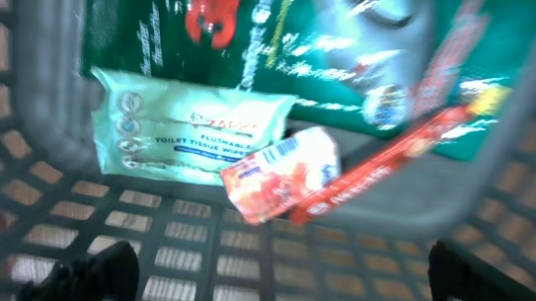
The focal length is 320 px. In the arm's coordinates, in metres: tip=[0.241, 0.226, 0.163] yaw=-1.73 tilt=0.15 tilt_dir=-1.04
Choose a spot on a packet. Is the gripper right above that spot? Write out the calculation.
Packet: at (178, 128)
Going straight down, the gripper lands at: (262, 130)
Gap right in the image ≈ -0.053 m
Gap up in the image ≈ 0.003 m
Image right, in the arm's axes = (cos(yaw), sin(yaw)) = (cos(-1.73), sin(-1.73)) = (-0.159, -0.987)
Image up, in the arm's axes = (-sin(yaw), cos(yaw)) = (0.987, -0.159)
Move = gap right · image right + gap up · image up = -0.053 · (-0.159, -0.987) + 0.003 · (0.987, -0.159) = (0.011, 0.052) m
Target = tip + move = (0.241, 0.226) + (0.011, 0.052) = (0.252, 0.278) m
Distance to move = √(0.011² + 0.052²) = 0.053 m
Lined up (within 0.02 m)? 0.053 ≥ 0.02, so no
